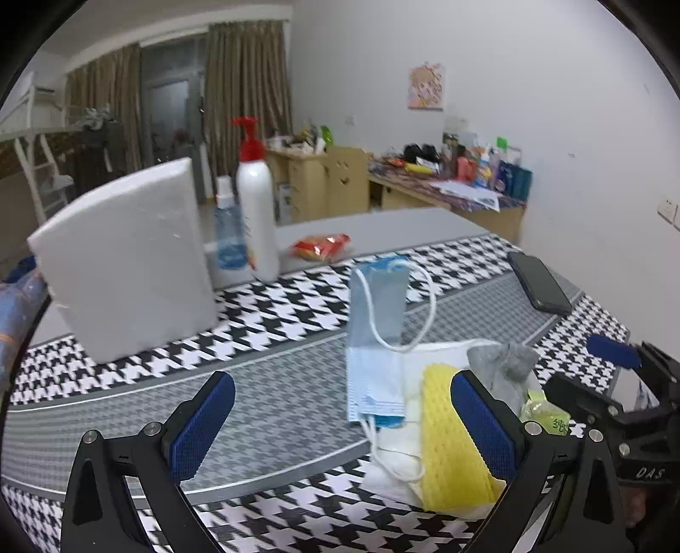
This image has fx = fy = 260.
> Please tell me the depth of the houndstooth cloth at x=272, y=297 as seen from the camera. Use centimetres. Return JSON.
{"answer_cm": 29.5}
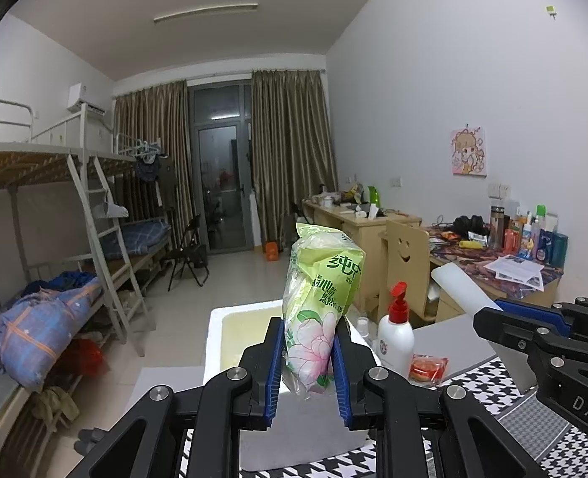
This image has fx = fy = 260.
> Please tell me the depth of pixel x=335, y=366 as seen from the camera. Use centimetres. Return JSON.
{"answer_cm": 8.8}
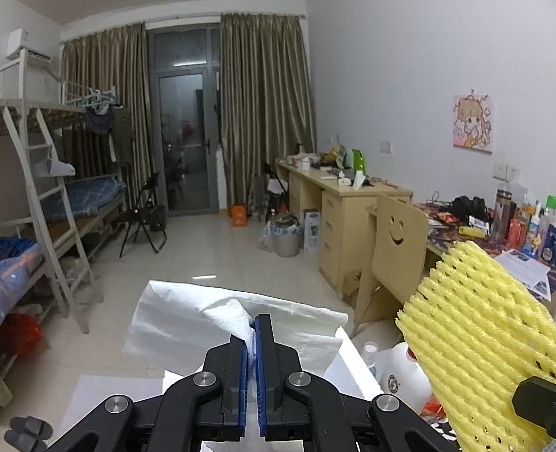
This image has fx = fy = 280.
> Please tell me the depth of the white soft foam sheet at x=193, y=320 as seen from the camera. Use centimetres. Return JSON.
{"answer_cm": 11.1}
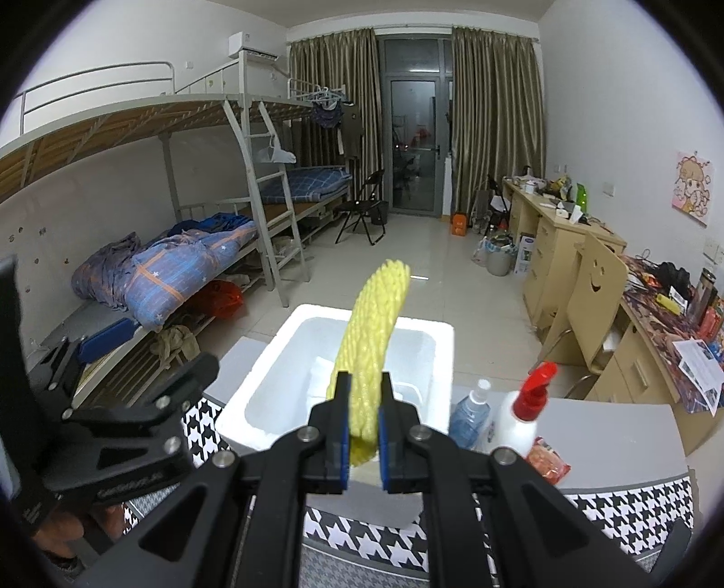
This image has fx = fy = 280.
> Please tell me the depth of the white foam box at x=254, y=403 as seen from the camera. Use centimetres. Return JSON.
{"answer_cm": 21.2}
